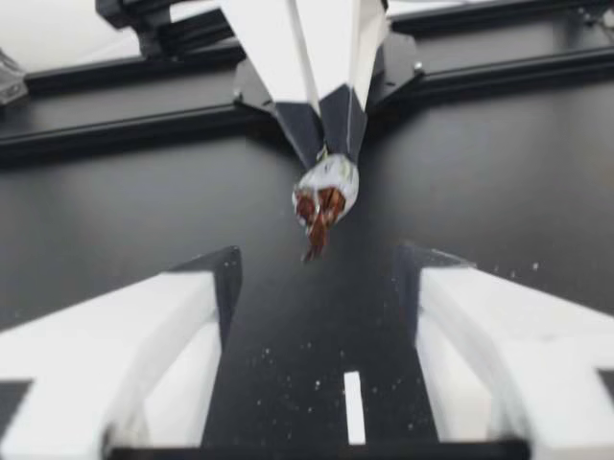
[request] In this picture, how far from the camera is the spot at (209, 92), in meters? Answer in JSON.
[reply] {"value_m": 0.714}
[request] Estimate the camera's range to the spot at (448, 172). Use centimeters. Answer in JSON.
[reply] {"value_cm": 52.4}
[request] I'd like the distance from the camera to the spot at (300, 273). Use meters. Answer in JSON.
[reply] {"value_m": 0.455}
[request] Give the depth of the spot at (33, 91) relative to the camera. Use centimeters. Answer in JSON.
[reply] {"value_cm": 79.9}
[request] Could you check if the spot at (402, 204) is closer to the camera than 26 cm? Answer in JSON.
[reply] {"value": false}
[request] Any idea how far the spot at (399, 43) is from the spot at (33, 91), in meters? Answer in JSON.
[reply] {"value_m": 0.481}
